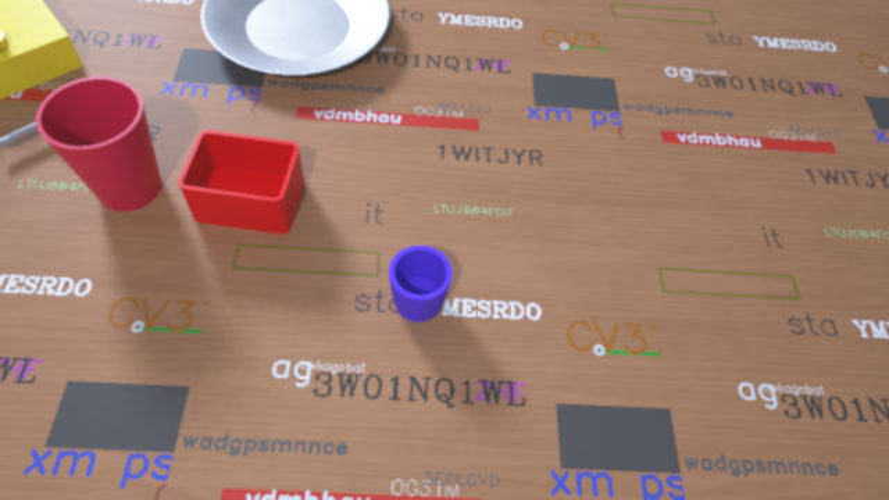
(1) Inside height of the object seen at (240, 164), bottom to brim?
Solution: 4.4 centimetres
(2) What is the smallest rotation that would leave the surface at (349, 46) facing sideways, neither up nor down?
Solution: 66°
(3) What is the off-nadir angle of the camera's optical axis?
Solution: 33°
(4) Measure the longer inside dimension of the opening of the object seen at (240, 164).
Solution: 7.9 centimetres
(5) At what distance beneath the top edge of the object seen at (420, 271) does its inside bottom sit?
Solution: 3.7 centimetres
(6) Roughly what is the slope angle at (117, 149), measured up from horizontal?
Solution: 84°
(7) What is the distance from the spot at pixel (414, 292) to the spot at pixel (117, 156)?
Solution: 25.1 centimetres
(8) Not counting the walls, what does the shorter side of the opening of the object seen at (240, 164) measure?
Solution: 5.7 centimetres
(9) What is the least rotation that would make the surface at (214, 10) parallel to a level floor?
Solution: 27°
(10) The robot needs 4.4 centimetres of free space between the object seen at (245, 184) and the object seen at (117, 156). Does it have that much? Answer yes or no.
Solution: No
